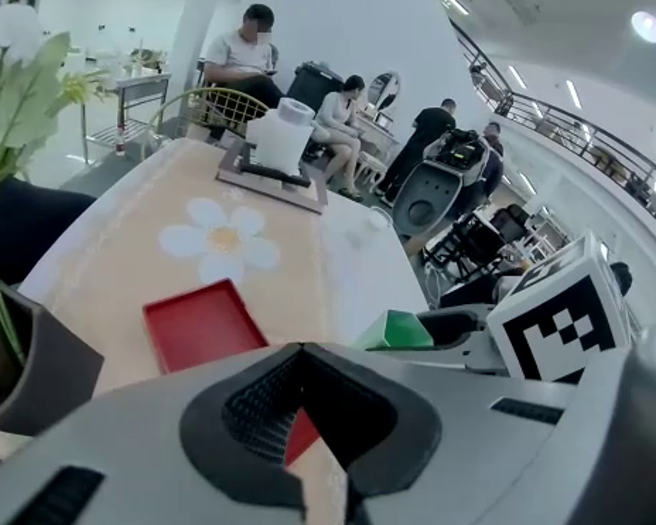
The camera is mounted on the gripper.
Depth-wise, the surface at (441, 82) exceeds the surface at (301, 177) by 2110mm.
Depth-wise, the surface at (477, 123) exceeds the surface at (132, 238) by 2880mm.
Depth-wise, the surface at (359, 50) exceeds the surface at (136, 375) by 1891mm.
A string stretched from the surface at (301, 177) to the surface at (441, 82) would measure 3855mm.
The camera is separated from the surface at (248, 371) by 78mm.
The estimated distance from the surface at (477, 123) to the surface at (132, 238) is 4841mm.
